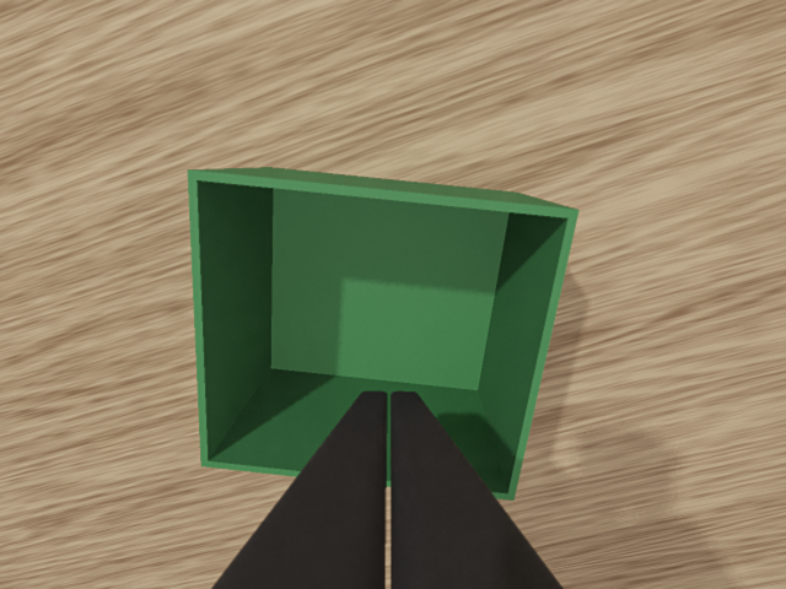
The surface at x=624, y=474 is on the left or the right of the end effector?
right
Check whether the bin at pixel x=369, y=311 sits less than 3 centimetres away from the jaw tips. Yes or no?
No.
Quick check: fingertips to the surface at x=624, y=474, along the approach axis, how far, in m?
0.076
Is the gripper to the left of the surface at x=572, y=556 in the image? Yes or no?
Yes.
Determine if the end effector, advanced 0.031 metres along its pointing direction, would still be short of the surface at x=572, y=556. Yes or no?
Yes.
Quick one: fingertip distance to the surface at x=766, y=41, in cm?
19.1
